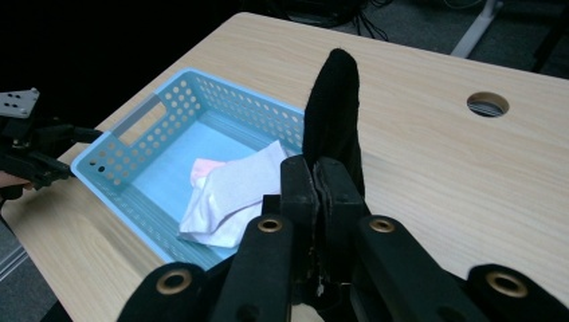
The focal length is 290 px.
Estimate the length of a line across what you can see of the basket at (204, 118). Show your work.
Real size ≈ 20.8 cm
Opposite edges: (131, 229), (261, 95)
Size in pixels = √((261 − 131)² + (229 − 95)²) = 187 px
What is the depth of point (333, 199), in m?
0.08
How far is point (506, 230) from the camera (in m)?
0.30
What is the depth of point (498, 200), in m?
0.32
